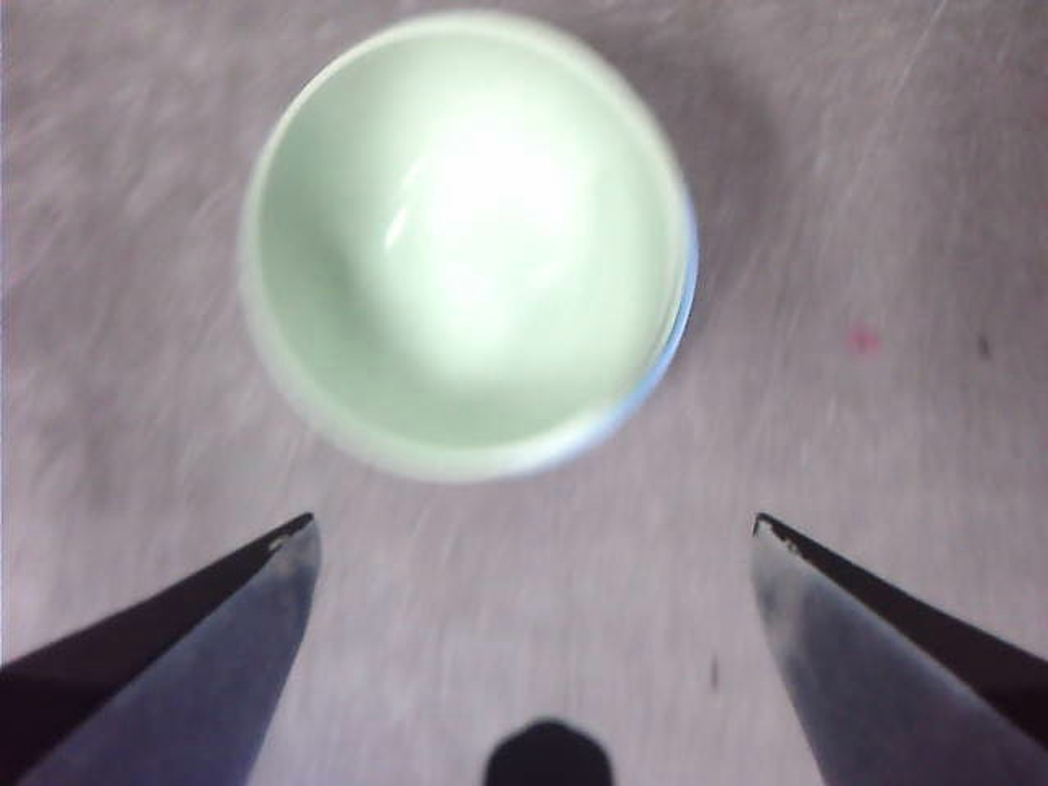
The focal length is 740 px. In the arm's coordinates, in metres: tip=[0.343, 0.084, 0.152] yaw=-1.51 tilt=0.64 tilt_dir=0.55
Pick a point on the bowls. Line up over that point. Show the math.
Bowls: pixel (467, 244)
Going straight down, the gripper lands at: (666, 531)
Offset right in the picture ≈ -0.077 m
Offset up in the picture ≈ 0.115 m
Picture right, in the arm's axes = (cos(yaw), sin(yaw)) = (cos(-1.51), sin(-1.51)) = (0.061, -0.998)
Picture up, in the arm's axes = (-sin(yaw), cos(yaw)) = (0.998, 0.061)
Move = offset right * picture right + offset up * picture up = -0.077 * (0.061, -0.998) + 0.115 * (0.998, 0.061) = (0.110, 0.084) m
New position = tip + move = (0.343, 0.084) + (0.110, 0.084) = (0.453, 0.168) m
Distance to move = sqrt(0.110^2 + 0.084^2) = 0.138 m
Lined up already (within 0.02 m)? 0.138 >= 0.02, so no
